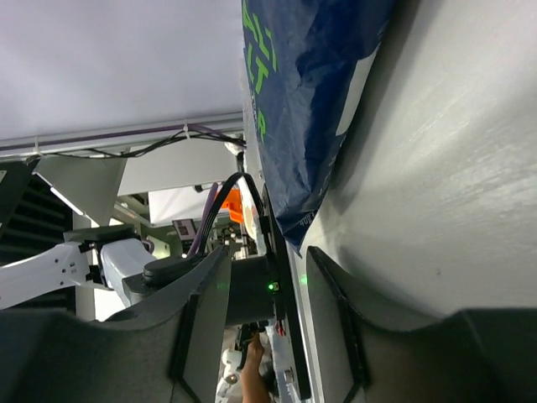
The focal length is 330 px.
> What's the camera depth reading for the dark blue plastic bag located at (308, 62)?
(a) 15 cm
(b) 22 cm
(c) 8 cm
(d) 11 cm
(c)
